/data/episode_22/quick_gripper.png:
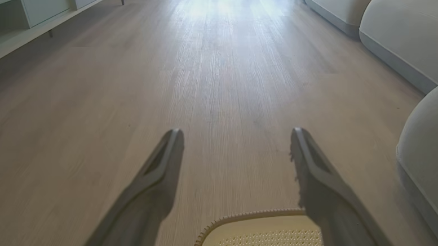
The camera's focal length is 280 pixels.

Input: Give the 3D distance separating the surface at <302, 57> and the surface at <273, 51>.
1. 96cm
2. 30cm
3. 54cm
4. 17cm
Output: 4.
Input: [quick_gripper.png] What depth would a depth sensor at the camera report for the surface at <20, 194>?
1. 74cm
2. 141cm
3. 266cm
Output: 1.
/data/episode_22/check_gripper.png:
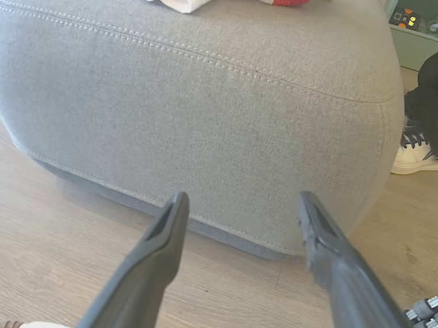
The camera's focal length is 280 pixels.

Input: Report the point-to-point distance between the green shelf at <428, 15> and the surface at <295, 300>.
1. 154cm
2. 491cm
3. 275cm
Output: 1.
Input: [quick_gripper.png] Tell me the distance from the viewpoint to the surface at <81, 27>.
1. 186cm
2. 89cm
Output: 1.
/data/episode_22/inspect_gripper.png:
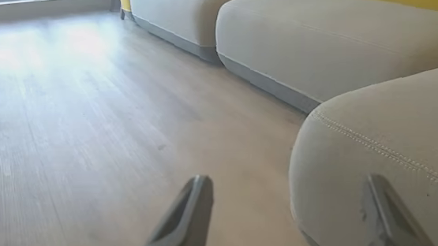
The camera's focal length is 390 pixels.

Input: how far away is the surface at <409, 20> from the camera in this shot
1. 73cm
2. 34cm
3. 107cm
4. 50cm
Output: 3.
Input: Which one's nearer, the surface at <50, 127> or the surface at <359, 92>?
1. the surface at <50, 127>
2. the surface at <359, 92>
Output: 2.
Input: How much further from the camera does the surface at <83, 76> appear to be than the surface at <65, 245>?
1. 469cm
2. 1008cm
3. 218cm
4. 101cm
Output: 4.
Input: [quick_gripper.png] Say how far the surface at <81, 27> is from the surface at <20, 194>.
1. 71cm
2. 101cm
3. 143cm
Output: 3.
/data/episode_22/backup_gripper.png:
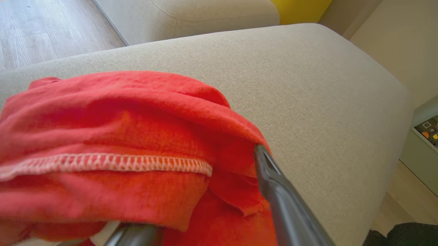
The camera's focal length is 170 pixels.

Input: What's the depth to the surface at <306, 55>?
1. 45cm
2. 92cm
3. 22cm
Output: 1.
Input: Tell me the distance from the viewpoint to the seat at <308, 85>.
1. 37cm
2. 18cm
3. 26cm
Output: 1.
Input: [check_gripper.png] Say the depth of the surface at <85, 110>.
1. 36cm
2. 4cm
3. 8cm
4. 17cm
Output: 1.
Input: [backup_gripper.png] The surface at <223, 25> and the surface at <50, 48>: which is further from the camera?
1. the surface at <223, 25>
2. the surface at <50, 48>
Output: 2.
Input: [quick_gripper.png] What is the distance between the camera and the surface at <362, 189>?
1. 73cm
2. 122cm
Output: 1.
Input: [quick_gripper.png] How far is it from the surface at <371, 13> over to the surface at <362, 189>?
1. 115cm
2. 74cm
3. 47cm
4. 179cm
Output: 1.
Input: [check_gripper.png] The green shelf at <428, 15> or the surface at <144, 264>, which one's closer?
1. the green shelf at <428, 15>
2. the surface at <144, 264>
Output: 2.
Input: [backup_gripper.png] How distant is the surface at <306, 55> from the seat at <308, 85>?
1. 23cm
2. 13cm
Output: 2.
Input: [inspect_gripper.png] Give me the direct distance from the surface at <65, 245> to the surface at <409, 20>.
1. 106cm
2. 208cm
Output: 1.
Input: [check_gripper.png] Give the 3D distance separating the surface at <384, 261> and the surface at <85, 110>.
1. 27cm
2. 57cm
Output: 2.
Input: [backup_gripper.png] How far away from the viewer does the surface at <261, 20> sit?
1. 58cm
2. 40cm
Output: 1.
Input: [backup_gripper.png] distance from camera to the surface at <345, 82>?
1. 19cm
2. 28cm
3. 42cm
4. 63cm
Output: 3.
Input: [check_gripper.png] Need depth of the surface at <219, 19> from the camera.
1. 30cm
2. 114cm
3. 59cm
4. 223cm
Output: 1.
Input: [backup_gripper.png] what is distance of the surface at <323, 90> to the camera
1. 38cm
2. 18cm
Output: 1.
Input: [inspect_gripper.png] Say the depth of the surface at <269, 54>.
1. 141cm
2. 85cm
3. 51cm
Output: 1.
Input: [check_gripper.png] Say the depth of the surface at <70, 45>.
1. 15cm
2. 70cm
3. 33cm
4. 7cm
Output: 3.
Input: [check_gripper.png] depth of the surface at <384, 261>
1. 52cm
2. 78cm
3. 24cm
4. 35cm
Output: 1.
